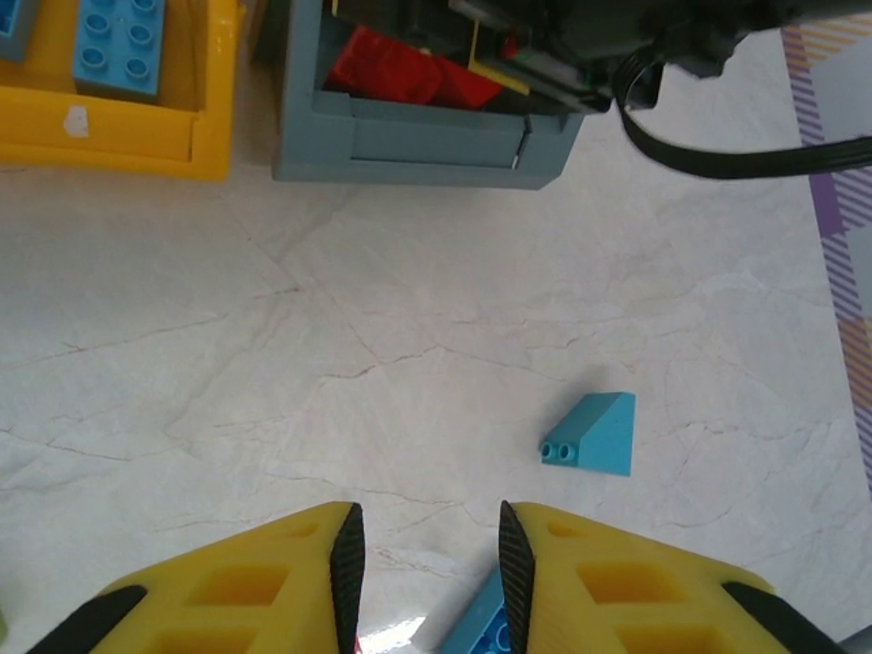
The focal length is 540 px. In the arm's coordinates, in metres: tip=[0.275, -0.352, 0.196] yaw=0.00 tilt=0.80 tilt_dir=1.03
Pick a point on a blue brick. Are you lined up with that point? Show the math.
Blue brick: pixel (485, 620)
Spot straight below the gripper: (252, 477)
Gap right in the picture ≈ 0.111 m
Gap up in the picture ≈ -0.071 m
Picture right, in the arm's axes = (cos(yaw), sin(yaw)) = (cos(0.00), sin(0.00)) = (1.000, 0.000)
Picture up, in the arm's axes = (-sin(yaw), cos(yaw)) = (0.000, 1.000)
Move = gap right × picture right + gap up × picture up = 0.111 × (1.000, 0.000) + (-0.071) × (0.000, 1.000) = (0.111, -0.071) m
New position = tip + move = (0.275, -0.352) + (0.111, -0.071) = (0.386, -0.423) m
Length of the move = √(0.111² + (-0.071)²) = 0.132 m
Lined up (within 0.02 m)? 0.132 ≥ 0.02, so no
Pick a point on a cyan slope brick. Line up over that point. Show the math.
Cyan slope brick: pixel (594, 436)
Spot straight below the gripper: (252, 477)
Gap right in the picture ≈ 0.175 m
Gap up in the picture ≈ 0.018 m
Picture right, in the arm's axes = (cos(yaw), sin(yaw)) = (cos(0.00), sin(0.00)) = (1.000, 0.000)
Picture up, in the arm's axes = (-sin(yaw), cos(yaw)) = (0.000, 1.000)
Move = gap right × picture right + gap up × picture up = 0.175 × (1.000, 0.000) + 0.018 × (0.000, 1.000) = (0.175, 0.018) m
New position = tip + move = (0.275, -0.352) + (0.175, 0.018) = (0.450, -0.334) m
Length of the move = √(0.175² + 0.018²) = 0.176 m
Lined up to begin with (within 0.02 m)? 0.176 ≥ 0.02, so no
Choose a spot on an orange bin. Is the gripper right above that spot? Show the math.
Orange bin: pixel (109, 143)
Spot straight below the gripper: (252, 477)
Gap right in the picture ≈ -0.069 m
Gap up in the picture ≈ 0.131 m
Picture right, in the arm's axes = (cos(yaw), sin(yaw)) = (cos(0.00), sin(0.00)) = (1.000, 0.000)
Picture up, in the arm's axes = (-sin(yaw), cos(yaw)) = (0.000, 1.000)
Move = gap right × picture right + gap up × picture up = -0.069 × (1.000, 0.000) + 0.131 × (0.000, 1.000) = (-0.069, 0.131) m
New position = tip + move = (0.275, -0.352) + (-0.069, 0.131) = (0.206, -0.221) m
Length of the move = √((-0.069)² + 0.131²) = 0.148 m
Lined up (within 0.02 m)? 0.148 ≥ 0.02, so no
